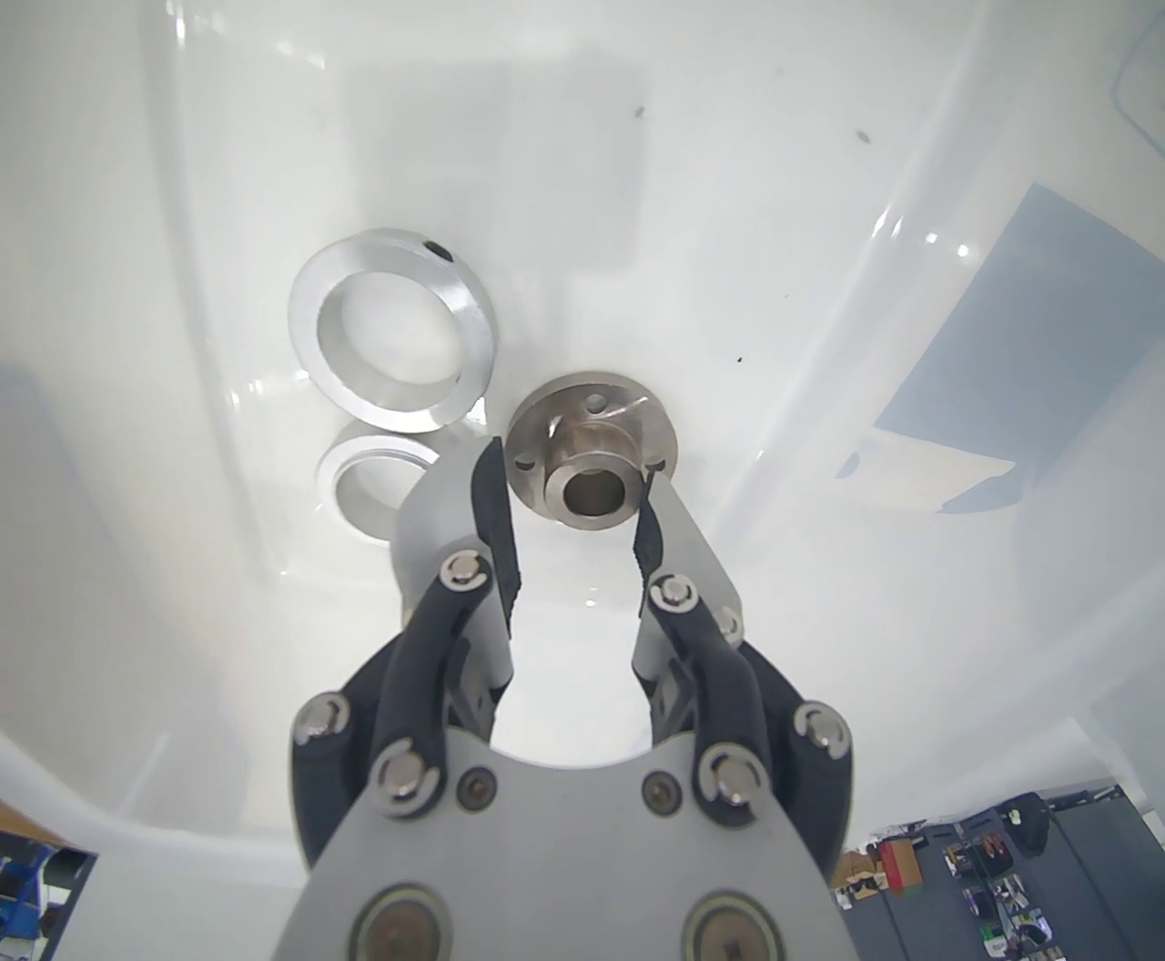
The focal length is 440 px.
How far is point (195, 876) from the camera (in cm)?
51.3
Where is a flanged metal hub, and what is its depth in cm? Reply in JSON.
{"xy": [583, 454], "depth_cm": 12.2}
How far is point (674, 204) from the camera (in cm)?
10.3
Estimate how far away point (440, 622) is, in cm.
8.0
